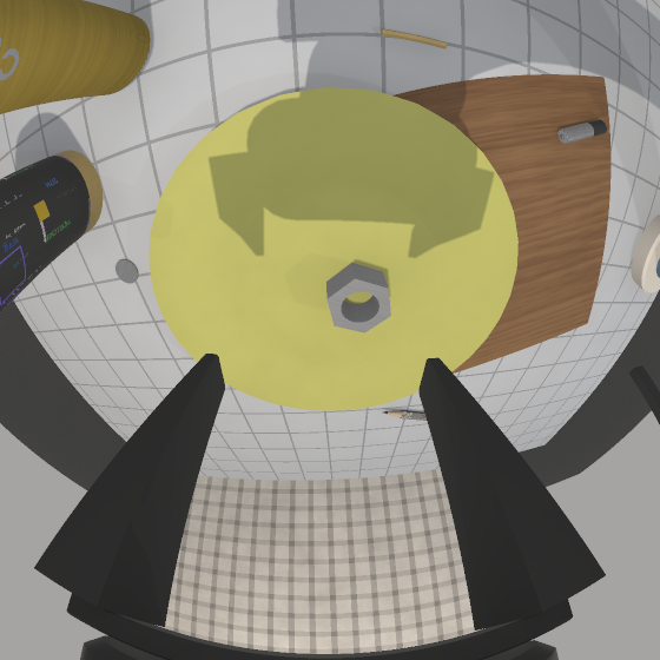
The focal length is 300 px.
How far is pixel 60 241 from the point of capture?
0.382 ft

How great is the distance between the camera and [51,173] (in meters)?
0.097

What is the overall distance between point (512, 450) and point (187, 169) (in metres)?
0.184

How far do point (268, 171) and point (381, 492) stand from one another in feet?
1.993

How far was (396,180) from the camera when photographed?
0.148m

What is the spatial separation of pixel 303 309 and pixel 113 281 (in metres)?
0.157

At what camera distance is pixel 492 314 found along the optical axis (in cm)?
20.4

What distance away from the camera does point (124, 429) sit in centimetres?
35.3

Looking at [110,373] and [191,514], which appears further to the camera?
[191,514]

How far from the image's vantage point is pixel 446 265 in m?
0.188

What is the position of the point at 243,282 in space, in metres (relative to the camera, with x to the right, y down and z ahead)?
(-0.059, -0.033, 0.194)

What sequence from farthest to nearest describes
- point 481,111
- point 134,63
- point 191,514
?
point 191,514, point 481,111, point 134,63

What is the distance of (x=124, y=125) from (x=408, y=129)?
6.49 inches

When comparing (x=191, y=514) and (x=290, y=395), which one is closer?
(x=290, y=395)

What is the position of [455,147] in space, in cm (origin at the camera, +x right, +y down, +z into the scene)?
(6.7, -9.7, 12.7)

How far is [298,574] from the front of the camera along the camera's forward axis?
16.69 inches

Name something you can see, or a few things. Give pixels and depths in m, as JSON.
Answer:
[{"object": "plate", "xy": [317, 218], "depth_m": 0.167}, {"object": "nut", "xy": [361, 311], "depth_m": 0.203}, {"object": "coin", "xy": [126, 271], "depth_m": 0.183}, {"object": "battery", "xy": [582, 131], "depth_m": 0.109}]

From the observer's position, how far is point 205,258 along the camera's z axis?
0.175m
